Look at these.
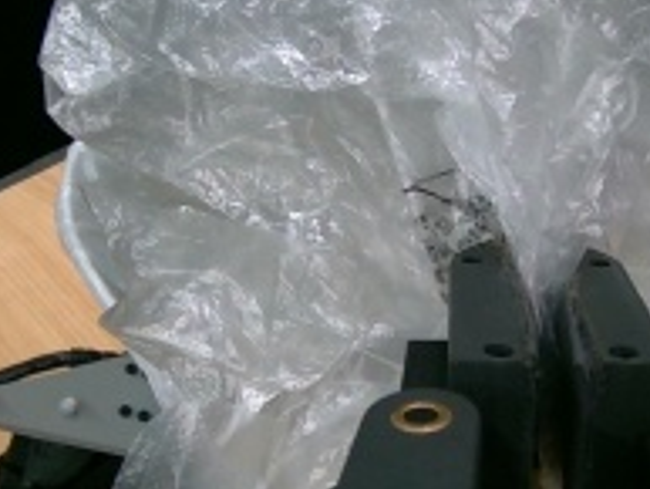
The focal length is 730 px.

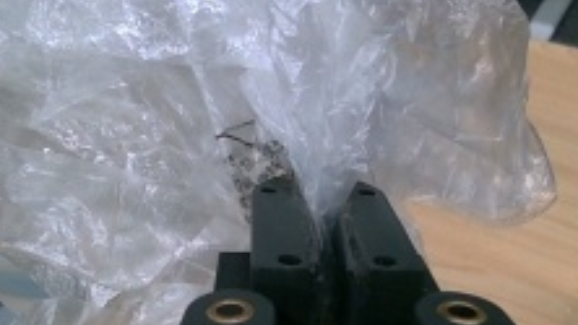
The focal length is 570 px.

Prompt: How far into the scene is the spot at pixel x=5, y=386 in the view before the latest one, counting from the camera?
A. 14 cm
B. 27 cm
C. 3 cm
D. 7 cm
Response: B

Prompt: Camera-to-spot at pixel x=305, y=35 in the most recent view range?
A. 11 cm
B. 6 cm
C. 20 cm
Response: A

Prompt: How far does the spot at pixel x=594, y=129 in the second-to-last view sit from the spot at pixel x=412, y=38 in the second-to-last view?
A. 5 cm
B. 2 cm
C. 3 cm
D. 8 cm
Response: C

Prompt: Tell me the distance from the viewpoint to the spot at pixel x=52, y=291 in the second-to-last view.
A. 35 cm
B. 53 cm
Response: B

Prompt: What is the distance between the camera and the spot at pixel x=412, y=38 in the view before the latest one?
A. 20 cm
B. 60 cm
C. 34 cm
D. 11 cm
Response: D

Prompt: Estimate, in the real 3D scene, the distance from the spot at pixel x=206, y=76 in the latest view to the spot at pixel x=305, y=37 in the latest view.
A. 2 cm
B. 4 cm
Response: A

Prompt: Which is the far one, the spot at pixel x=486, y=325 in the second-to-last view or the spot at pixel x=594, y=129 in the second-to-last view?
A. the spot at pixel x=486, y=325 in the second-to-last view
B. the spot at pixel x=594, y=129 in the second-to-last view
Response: B

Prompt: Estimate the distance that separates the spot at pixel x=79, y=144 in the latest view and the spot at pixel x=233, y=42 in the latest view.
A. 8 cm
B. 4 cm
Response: B

